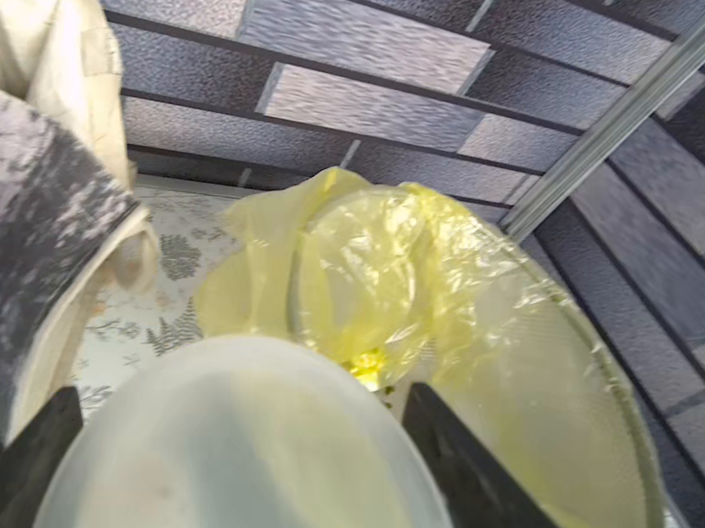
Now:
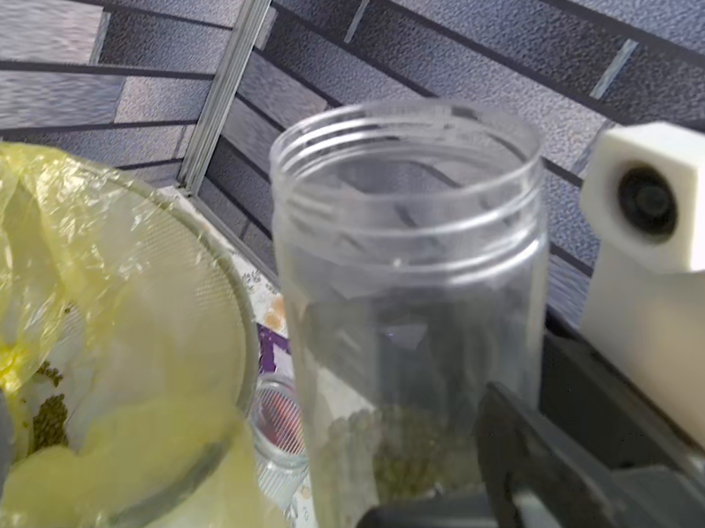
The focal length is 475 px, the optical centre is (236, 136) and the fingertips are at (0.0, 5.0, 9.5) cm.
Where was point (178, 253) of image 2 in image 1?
[553, 348]
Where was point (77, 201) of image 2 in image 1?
[469, 259]
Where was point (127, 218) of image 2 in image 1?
[513, 294]
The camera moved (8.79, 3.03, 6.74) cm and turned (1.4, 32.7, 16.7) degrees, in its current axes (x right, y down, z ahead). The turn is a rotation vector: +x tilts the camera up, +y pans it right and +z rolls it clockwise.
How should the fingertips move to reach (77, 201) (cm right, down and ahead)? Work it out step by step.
In image 1: (469, 259)
Lens distortion: small
Without the rotation = (469, 259) rotated by (-1.4, -32.7, -16.7) degrees = (209, 230)
Shift in x = 209 - 77 = 132 px
Pixels from centre = 209 - 236 = -27 px
Depth = (focal length · move right - pixels from centre · move ahead) / shift = (475 · 8.79 - (-27) · 6.74) / 132 = (4175.25 - (-181.98)) / 132 = 4357.23 / 132 = 33.0 cm
Right of the camera ≈ -11.1 cm
Down from the camera ≈ 4.3 cm
From the fingertips = (right, down, depth) - fingertips = (-11.1, 4.3, 33.0) - (0.0, 5.0, 9.5) = (-11.1, -0.7, 23.5) cm
Between the fingers? no
